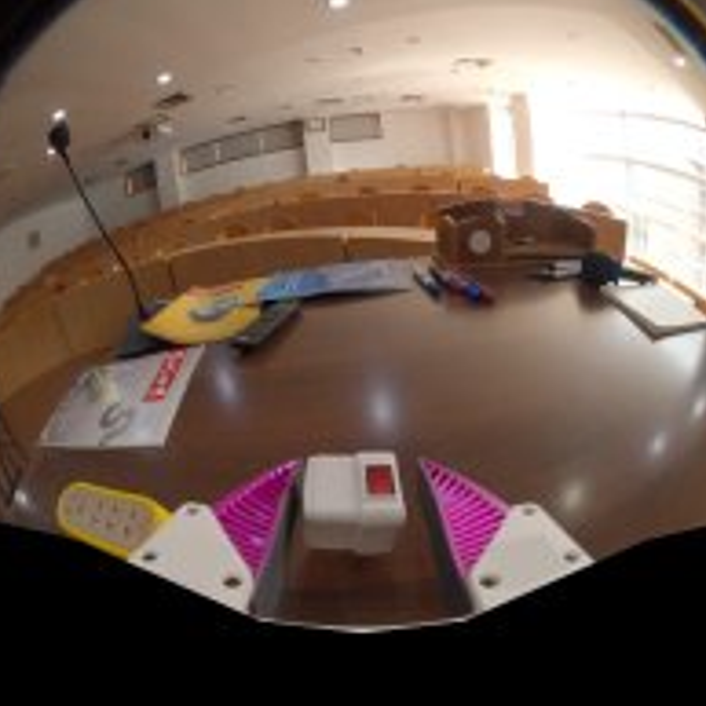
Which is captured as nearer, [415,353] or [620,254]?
[415,353]

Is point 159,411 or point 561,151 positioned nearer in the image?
point 159,411

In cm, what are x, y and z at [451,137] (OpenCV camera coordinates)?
(221.3, -488.8, 579.3)

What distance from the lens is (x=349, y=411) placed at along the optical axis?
0.304 meters

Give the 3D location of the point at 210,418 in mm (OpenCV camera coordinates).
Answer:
(-152, 71, 312)

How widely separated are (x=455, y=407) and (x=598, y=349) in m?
0.231

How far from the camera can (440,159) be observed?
239.47 inches

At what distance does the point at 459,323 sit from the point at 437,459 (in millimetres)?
240

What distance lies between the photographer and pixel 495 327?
405mm

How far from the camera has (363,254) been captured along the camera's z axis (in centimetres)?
184.2

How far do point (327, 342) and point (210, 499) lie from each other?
257mm

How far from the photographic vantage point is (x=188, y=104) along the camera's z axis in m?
2.550

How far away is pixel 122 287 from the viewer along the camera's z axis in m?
2.462

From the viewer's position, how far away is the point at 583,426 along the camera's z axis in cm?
23.3

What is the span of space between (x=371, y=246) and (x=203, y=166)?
6.560 m

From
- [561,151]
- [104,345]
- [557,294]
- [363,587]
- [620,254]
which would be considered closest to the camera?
[363,587]

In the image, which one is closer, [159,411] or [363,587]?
[363,587]

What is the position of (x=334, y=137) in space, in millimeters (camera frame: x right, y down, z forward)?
(-436, -4679, 5808)

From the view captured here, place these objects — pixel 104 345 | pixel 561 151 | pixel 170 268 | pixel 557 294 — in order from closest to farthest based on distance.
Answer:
pixel 557 294 → pixel 170 268 → pixel 104 345 → pixel 561 151

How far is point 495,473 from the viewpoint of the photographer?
0.217 metres

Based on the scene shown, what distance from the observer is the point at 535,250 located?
0.613 meters

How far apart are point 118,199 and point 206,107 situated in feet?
15.456

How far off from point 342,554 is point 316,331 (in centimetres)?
32.6
